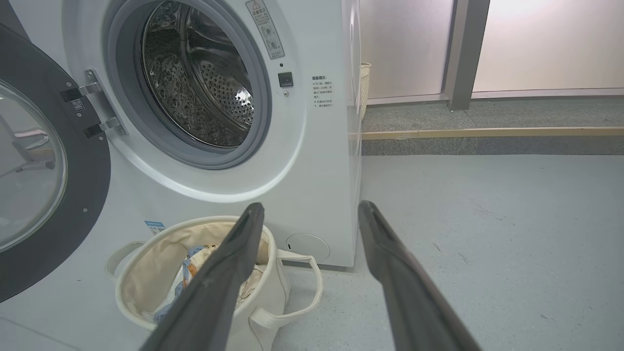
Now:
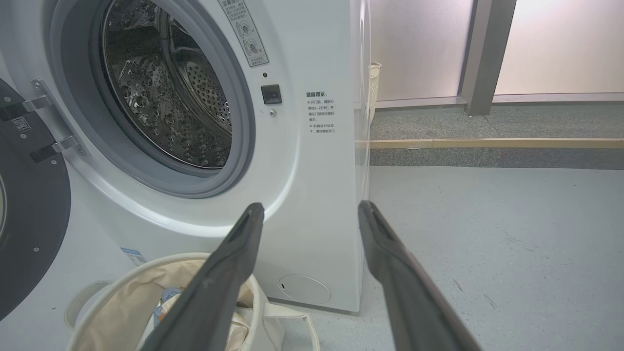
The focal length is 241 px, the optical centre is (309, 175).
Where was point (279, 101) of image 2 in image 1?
[291, 84]
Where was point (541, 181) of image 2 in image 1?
[513, 165]
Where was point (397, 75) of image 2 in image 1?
[386, 75]
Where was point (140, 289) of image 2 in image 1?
[169, 247]
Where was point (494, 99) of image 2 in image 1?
[473, 95]
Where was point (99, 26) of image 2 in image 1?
[143, 28]
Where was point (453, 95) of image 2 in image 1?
[437, 93]
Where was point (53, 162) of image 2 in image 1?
[100, 138]
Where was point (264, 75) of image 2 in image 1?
[280, 65]
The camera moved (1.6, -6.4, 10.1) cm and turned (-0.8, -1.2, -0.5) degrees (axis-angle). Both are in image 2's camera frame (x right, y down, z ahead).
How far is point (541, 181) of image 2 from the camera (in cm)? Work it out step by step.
Same point in image 1: (513, 165)
Lens distortion: too large to triangulate
Estimated depth: about 81.3 cm
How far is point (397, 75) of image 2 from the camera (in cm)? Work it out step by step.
Same point in image 1: (386, 75)
Lens distortion: small
Corrected for the turn = (386, 75) rotated by (0.8, 1.2, 0.5) degrees = (393, 71)
Disparity in x = 393 - 397 = -4 px, too small to triangulate
Estimated depth: about 114.6 cm
